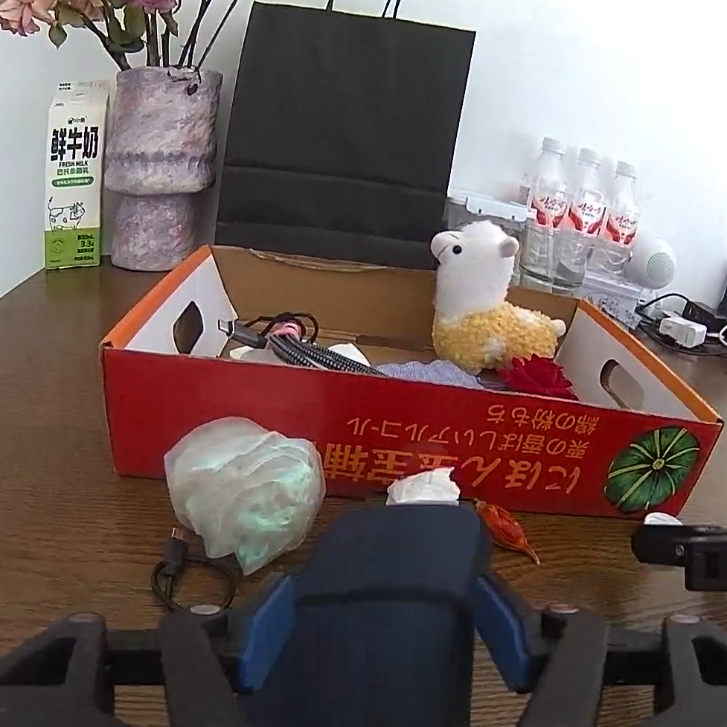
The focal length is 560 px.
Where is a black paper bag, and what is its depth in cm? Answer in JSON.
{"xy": [345, 105], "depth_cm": 52.4}
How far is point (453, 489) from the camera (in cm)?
26.0
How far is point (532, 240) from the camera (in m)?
0.595
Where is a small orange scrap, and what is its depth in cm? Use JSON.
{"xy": [507, 532], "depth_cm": 26.2}
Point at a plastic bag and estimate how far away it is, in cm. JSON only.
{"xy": [250, 488], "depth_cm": 20.5}
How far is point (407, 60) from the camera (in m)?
0.502
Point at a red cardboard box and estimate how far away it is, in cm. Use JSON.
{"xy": [626, 451], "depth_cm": 27.5}
